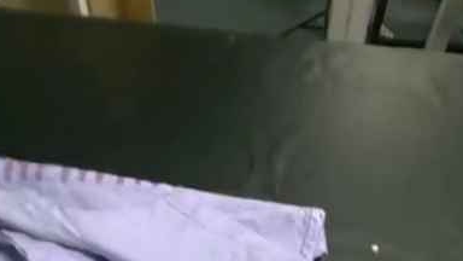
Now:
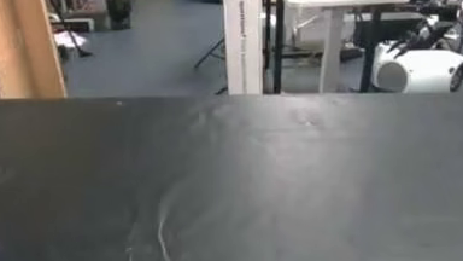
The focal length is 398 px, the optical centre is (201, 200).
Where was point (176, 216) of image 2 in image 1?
[289, 172]
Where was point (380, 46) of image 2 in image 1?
out of view
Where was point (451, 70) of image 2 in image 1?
out of view
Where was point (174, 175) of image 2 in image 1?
[287, 128]
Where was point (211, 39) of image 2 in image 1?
out of view
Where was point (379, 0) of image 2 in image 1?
out of view
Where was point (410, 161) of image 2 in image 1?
out of view
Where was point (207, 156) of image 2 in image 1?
[322, 111]
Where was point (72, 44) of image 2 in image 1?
out of view
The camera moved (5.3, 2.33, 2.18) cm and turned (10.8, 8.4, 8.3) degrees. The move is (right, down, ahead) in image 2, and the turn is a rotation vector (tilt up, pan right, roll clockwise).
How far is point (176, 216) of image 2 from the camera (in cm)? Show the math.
Match in image 1: (289, 172)
Lens distortion: small
Corrected for the turn = (289, 172) rotated by (-10.8, -8.4, -8.3) degrees = (230, 239)
Parallax in x = 230 - 176 = 54 px
Pixels from centre = 230 - 201 = 29 px
Depth = (focal length · move right - pixels from centre · move ahead) / parallax = (398 · 5.3 - 29 · 2.18) / 54 = (2109.4 - 63.22) / 54 = 2046.18 / 54 = 37.9 cm
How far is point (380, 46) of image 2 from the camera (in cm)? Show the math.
Match in image 1: out of view, so can't triangulate
Depth by eye ≈ 260.2 cm
